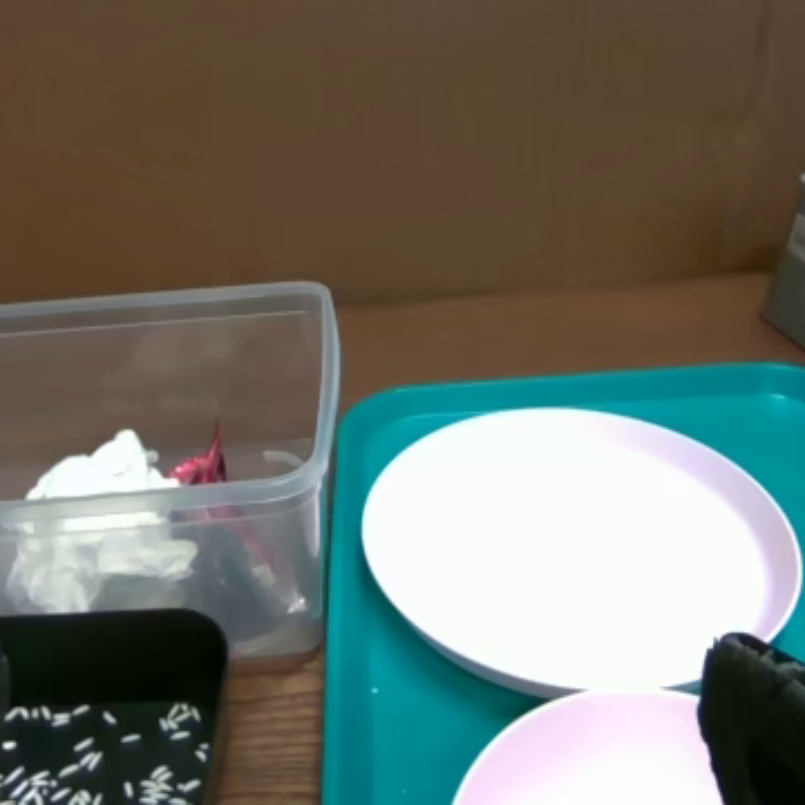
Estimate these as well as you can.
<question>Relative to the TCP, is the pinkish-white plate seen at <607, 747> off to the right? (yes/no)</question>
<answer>Yes.</answer>
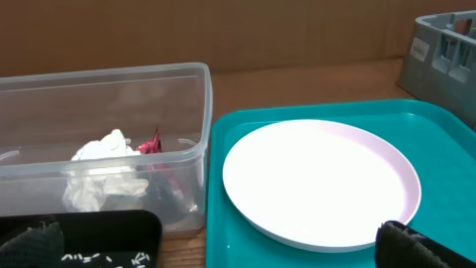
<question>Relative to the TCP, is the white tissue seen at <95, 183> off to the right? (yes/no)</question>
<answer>No.</answer>
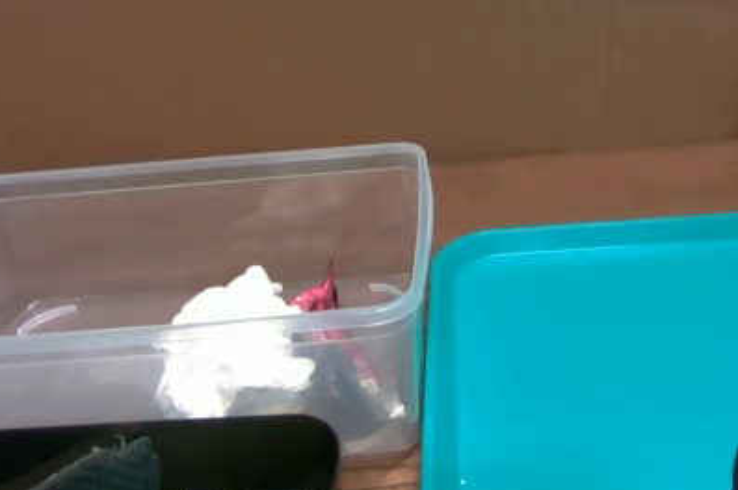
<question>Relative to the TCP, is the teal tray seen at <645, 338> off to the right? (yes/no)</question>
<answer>Yes.</answer>
